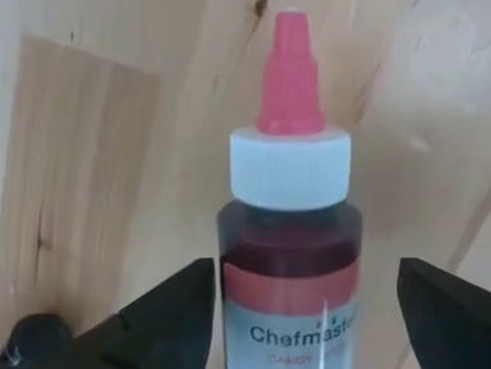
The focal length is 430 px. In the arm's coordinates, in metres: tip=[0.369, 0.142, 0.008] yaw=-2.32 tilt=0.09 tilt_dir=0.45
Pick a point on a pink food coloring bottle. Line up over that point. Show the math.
Pink food coloring bottle: pixel (289, 263)
Where the gripper would land: (307, 272)
Offset right in the picture ≈ -0.005 m
Offset up in the picture ≈ 0.012 m
Picture right, in the arm's axes = (cos(yaw), sin(yaw)) = (cos(-2.32), sin(-2.32)) = (-0.681, -0.732)
Picture up, in the arm's axes = (-sin(yaw), cos(yaw)) = (0.732, -0.681)
Move = offset right * picture right + offset up * picture up = -0.005 * (-0.681, -0.732) + 0.012 * (0.732, -0.681) = (0.012, -0.005) m
Target = tip + move = (0.369, 0.142) + (0.012, -0.005) = (0.381, 0.137) m
Distance to move = sqrt(0.012^2 + (-0.005)^2) = 0.013 m
Already lined up (within 0.02 m)? 0.013 < 0.02, so yes
